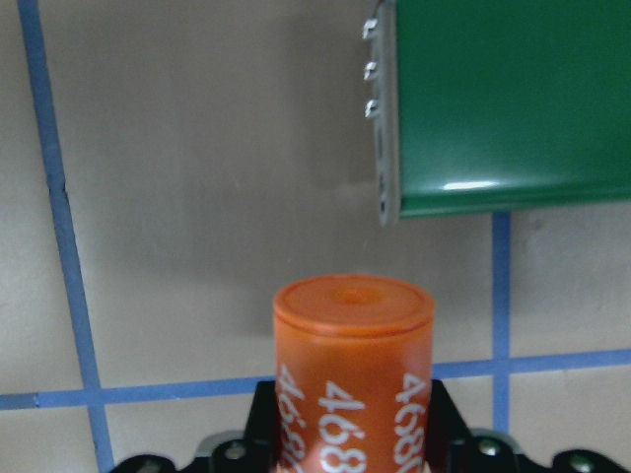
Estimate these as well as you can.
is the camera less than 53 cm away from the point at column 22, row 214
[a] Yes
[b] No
a
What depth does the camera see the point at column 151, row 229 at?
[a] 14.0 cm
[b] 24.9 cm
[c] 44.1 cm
b
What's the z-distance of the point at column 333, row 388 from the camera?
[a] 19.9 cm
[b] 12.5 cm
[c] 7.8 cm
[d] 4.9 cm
b
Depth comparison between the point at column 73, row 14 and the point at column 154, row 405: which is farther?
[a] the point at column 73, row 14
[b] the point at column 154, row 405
b
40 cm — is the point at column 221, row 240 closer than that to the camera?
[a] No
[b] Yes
b
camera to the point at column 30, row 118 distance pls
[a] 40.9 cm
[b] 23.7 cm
b
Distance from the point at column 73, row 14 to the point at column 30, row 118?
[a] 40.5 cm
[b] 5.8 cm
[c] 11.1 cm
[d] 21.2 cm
b
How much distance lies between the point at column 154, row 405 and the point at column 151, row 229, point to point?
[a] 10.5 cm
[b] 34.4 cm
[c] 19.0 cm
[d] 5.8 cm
a
